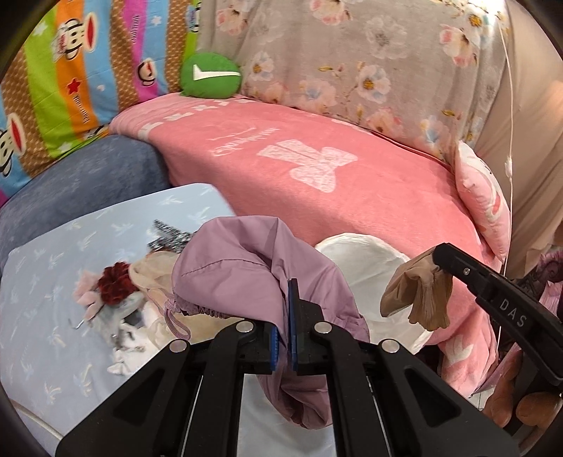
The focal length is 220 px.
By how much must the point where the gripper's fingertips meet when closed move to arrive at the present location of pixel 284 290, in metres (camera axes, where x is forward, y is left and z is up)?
(-0.016, 0.001, 0.002)

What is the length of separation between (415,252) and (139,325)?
19.16 inches

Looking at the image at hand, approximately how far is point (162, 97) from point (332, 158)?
947 mm

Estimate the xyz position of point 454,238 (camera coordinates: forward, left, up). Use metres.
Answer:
(0.428, -0.428, -0.021)

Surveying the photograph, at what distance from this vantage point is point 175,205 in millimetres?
406

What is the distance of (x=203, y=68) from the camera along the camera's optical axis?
0.868 m

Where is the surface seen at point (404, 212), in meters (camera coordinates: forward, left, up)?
(0.460, -0.282, 0.041)

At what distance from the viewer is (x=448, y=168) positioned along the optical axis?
2.504ft

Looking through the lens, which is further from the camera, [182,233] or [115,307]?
[182,233]

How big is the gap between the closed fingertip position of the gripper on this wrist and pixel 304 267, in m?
0.016

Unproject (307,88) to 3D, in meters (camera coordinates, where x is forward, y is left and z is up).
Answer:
(0.888, -0.103, 0.688)

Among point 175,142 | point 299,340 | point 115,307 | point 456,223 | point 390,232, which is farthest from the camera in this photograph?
point 175,142

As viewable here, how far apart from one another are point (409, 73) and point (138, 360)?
113.6 centimetres

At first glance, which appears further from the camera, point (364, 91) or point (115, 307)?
point (364, 91)

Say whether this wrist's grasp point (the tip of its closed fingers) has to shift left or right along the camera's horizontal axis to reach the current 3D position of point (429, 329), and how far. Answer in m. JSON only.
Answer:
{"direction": "right", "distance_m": 0.124}

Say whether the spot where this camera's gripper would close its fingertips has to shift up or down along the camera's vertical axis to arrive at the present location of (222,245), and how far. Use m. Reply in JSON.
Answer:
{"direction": "up", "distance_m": 0.026}

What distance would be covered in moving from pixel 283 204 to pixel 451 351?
0.601 m

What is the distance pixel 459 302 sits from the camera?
352 mm

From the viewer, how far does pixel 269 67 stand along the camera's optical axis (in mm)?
877

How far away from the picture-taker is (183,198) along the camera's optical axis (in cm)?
42.7

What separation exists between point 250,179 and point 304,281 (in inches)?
15.19

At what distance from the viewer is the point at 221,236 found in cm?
11.6

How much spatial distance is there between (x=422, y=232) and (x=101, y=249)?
65.9 cm

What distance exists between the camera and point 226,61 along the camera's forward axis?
92.2cm

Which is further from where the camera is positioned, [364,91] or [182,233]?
[364,91]

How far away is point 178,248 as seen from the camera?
300 mm

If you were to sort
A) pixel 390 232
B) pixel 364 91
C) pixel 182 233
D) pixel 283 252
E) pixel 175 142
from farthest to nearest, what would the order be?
pixel 364 91, pixel 175 142, pixel 390 232, pixel 182 233, pixel 283 252
